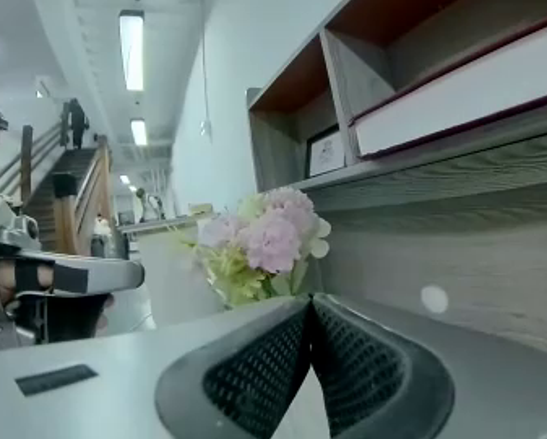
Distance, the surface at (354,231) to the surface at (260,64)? 687 mm
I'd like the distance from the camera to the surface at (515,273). 221 mm
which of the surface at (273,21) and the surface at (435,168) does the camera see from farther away The surface at (273,21)
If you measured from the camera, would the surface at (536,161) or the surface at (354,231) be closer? The surface at (536,161)
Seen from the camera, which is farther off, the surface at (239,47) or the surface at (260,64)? The surface at (239,47)
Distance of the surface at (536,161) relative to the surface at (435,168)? 133 mm
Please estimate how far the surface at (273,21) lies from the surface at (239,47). 352 mm
